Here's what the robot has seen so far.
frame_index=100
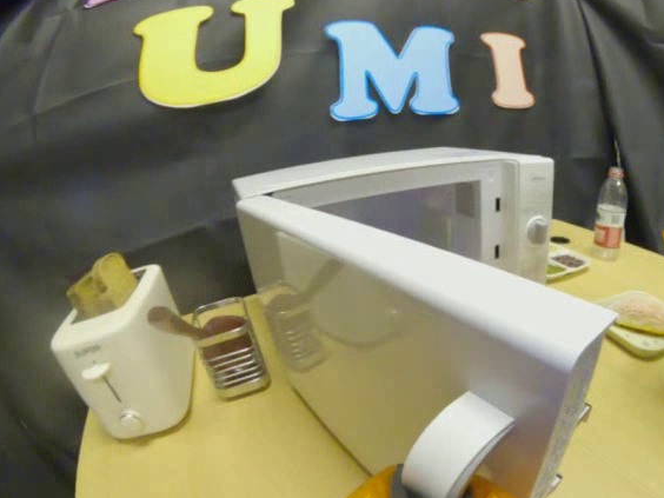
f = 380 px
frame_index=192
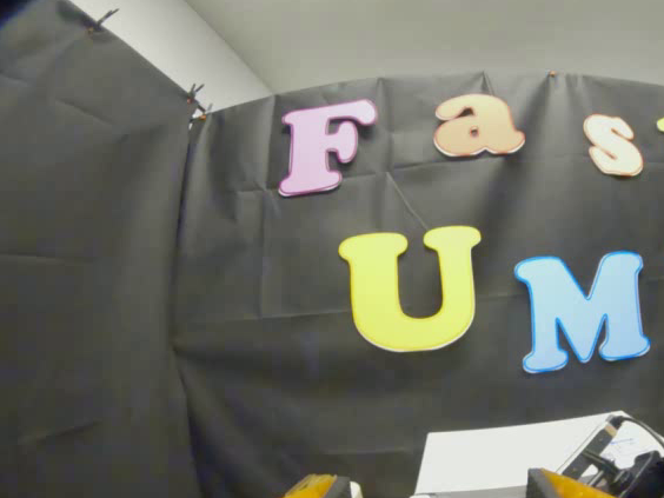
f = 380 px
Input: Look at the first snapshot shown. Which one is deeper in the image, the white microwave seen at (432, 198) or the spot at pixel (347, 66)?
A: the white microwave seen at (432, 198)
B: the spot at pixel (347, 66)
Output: B
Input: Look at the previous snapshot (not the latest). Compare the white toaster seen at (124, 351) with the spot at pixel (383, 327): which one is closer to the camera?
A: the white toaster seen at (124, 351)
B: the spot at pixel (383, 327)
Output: B
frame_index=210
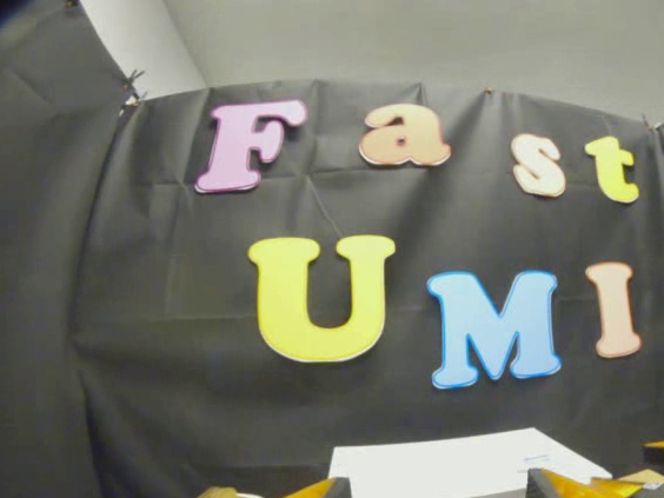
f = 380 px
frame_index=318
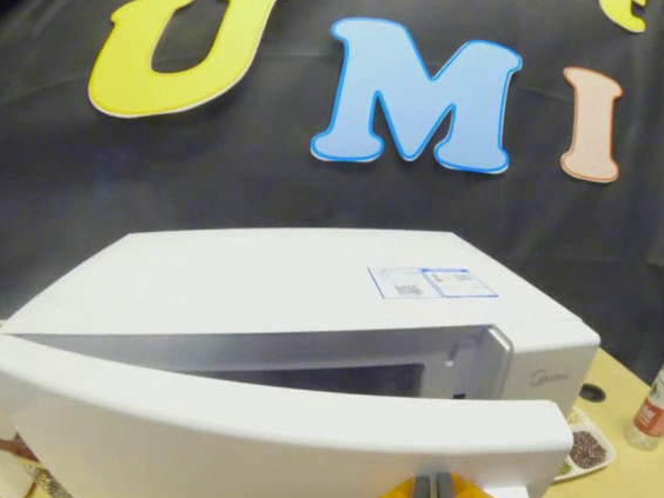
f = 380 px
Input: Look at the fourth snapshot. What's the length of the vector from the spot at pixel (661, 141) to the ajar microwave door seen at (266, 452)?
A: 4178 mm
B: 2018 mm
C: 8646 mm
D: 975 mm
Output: D
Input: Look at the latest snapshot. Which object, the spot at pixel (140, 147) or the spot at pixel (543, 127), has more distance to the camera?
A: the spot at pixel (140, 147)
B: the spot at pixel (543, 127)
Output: B
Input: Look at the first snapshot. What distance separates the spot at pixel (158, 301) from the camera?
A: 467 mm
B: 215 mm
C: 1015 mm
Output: A
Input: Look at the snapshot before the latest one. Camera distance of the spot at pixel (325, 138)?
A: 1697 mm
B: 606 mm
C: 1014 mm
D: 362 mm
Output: C
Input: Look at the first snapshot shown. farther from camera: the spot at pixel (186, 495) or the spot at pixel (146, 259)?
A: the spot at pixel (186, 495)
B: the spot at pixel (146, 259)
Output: B
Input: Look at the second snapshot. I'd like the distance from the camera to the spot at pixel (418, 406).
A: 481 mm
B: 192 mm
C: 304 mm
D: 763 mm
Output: D
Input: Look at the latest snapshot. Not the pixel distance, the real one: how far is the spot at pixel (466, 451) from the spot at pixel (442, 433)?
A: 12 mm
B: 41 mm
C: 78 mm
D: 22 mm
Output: A
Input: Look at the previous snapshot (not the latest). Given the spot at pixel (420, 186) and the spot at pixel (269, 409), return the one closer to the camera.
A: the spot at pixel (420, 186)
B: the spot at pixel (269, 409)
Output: B
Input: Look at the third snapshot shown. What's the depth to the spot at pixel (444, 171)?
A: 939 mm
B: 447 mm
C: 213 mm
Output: A
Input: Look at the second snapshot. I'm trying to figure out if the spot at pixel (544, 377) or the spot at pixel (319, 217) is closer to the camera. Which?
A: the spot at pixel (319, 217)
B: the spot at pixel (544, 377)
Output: B
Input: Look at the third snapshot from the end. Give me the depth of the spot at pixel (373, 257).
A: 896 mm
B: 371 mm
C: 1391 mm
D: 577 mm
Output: A
